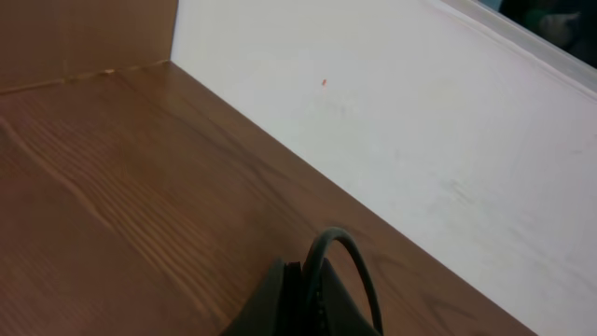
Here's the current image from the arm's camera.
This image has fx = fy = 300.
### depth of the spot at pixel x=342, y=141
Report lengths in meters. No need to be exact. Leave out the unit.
0.57

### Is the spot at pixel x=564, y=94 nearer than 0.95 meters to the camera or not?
yes

